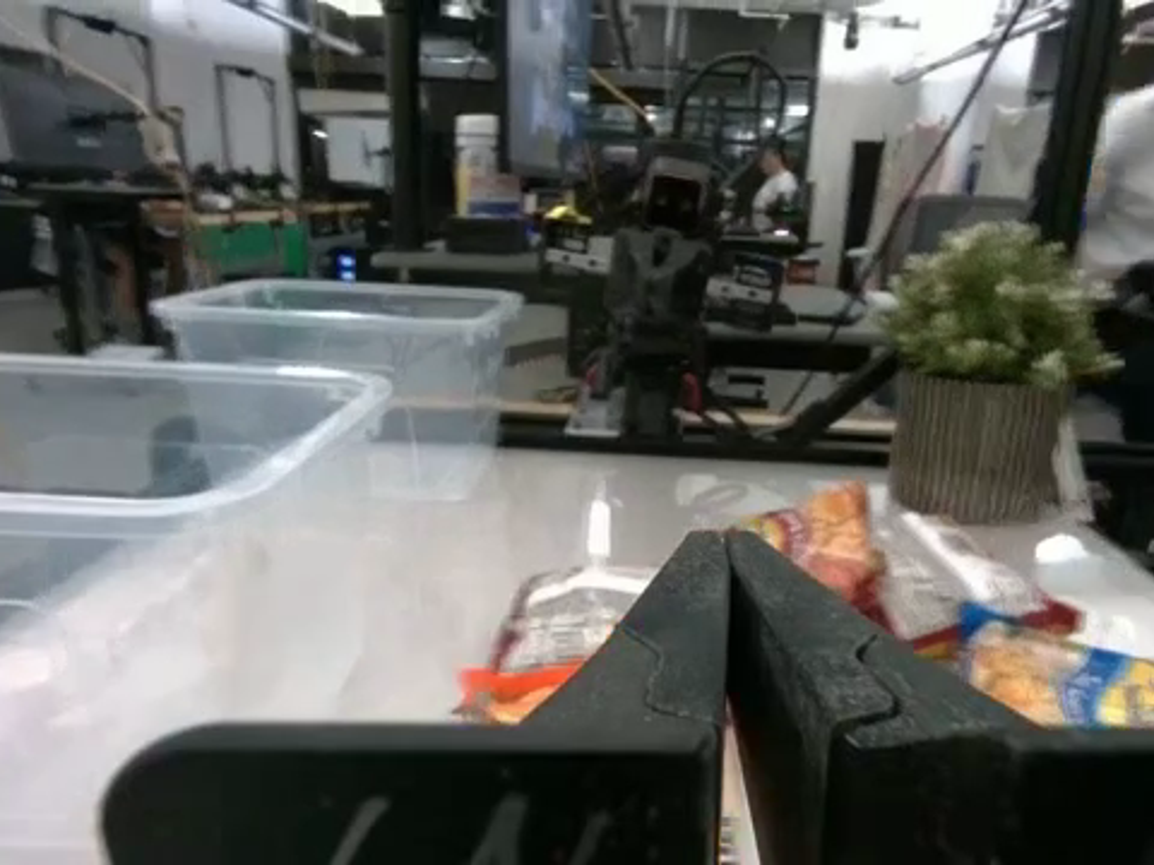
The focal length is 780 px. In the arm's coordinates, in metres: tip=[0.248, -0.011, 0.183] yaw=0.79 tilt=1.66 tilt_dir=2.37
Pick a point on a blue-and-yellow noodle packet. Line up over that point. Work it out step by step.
Blue-and-yellow noodle packet: at (1073, 685)
Spot straight below the gripper: below the image
Error right in the image ≈ 0.191 m
Error up in the image ≈ 0.218 m
Image right, in the arm's axes = (cos(yaw), sin(yaw)) = (cos(0.79), sin(0.79)) = (0.704, 0.710)
Image up, in the arm's axes = (-sin(yaw), cos(yaw)) = (-0.710, 0.704)
Move = error right * image right + error up * image up = 0.191 * (0.704, 0.710) + 0.218 * (-0.710, 0.704) = (-0.020, 0.289) m
Goal = tip + move = (0.248, -0.011) + (-0.020, 0.289) = (0.228, 0.278) m
Distance to move = sqrt((-0.020)^2 + 0.289^2) = 0.290 m
Lined up already (within 0.02 m)? 0.290 >= 0.02, so no
